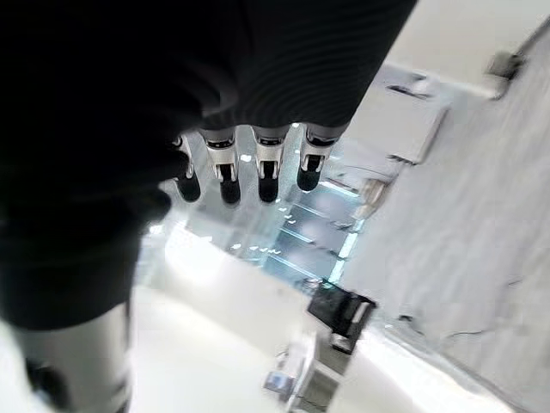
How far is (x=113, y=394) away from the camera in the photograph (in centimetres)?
6.5

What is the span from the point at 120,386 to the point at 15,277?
3.7 cm

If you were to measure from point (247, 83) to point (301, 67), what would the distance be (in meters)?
0.013

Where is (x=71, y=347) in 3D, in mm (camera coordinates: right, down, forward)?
(-38, 26, 55)

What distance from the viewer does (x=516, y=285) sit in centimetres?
113.6

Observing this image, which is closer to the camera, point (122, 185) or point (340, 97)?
point (122, 185)

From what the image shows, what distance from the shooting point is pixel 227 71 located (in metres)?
0.054

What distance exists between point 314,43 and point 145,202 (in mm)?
47

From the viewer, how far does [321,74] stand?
63mm

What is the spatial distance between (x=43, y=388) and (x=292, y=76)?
0.081 m

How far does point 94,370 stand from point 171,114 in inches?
2.18

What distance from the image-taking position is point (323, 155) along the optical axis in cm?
14.4

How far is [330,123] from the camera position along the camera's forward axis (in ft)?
0.287

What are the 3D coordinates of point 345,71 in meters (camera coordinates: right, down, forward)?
(0.020, -0.034, 0.063)

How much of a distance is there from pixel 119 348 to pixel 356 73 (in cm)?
8.8

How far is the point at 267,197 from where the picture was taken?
0.637 ft

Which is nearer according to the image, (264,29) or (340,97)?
(264,29)

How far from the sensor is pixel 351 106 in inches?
3.10

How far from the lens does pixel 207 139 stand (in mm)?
122

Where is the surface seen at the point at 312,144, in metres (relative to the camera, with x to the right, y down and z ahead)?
(0.025, -0.037, 0.132)

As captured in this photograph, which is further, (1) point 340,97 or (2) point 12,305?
(1) point 340,97
